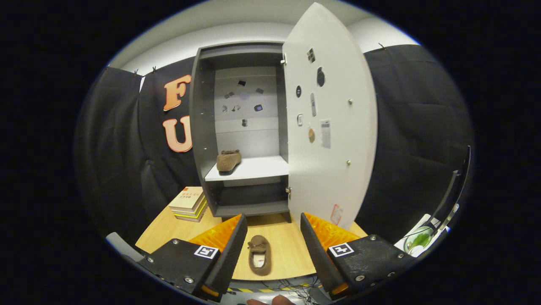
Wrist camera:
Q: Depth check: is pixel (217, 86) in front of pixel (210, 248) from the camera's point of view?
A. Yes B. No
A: B.
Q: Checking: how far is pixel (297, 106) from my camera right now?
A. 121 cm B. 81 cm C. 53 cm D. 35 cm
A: D.
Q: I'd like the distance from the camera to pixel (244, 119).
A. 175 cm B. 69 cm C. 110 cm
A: B.
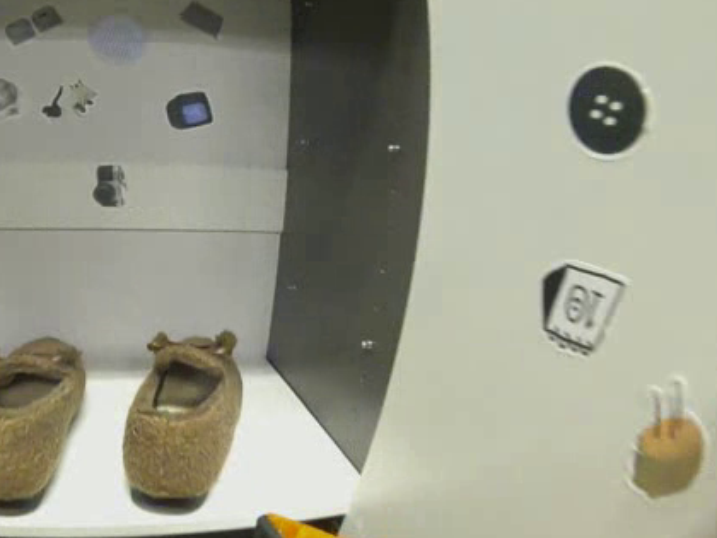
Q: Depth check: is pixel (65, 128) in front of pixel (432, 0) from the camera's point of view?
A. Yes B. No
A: B.
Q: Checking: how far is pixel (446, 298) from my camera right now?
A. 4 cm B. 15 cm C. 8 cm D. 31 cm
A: D.
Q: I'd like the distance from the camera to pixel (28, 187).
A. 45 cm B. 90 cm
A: A.
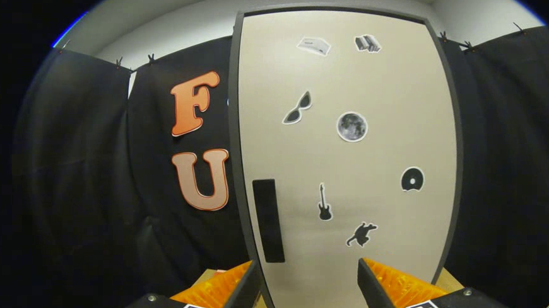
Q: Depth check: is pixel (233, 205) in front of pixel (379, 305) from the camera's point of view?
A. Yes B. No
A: B.
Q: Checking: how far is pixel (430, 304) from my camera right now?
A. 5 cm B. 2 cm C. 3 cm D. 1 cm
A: A.
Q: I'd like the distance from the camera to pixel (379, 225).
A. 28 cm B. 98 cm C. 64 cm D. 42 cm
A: A.
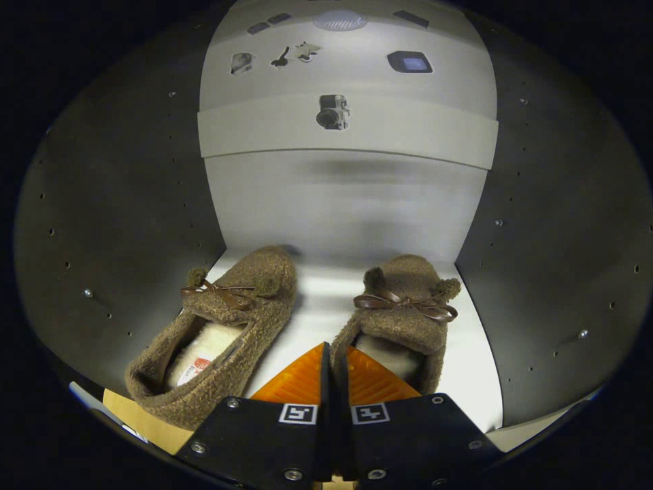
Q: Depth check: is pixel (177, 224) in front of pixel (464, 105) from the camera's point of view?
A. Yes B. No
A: B.
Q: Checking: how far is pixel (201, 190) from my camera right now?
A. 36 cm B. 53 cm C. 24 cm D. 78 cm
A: C.
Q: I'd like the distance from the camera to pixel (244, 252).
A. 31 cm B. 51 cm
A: A.
